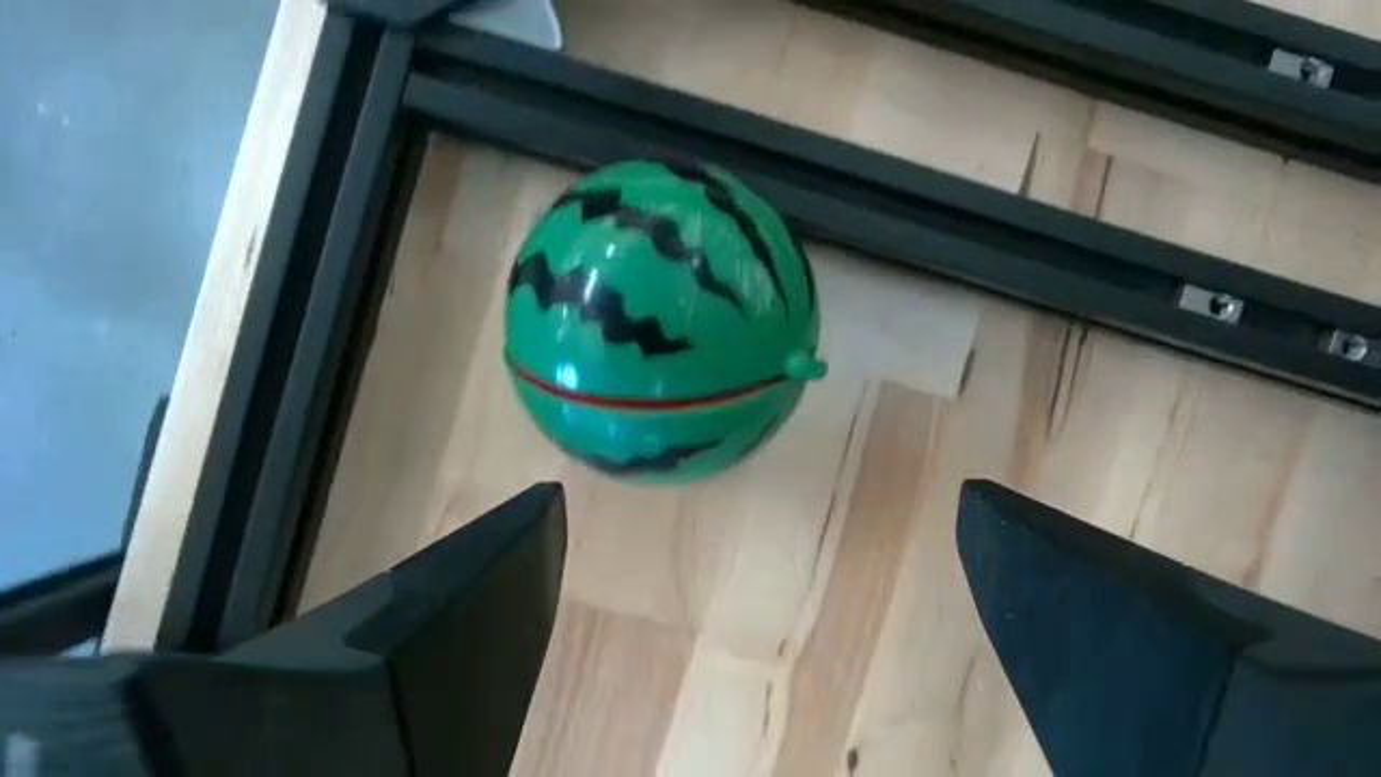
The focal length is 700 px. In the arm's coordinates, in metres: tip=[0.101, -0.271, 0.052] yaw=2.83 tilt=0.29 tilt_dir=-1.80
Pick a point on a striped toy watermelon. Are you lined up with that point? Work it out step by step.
Striped toy watermelon: at (639, 409)
Spot straight below the gripper: (751, 446)
Offset right in the image: about -0.020 m
Offset up in the image: about 0.014 m
Image right, in the arm's axes = (cos(yaw), sin(yaw)) = (cos(2.83), sin(2.83)) = (-0.952, 0.307)
Image up, in the arm's axes = (-sin(yaw), cos(yaw)) = (-0.307, -0.952)
Move = offset right * image right + offset up * image up = -0.020 * (-0.952, 0.307) + 0.014 * (-0.307, -0.952) = (0.015, -0.019) m
Goal = tip + move = (0.101, -0.271) + (0.015, -0.019) = (0.116, -0.290) m
Length of the move = sqrt(0.015^2 + (-0.019)^2) = 0.024 m
Lined up (within 0.02 m)? 0.024 >= 0.02, so no
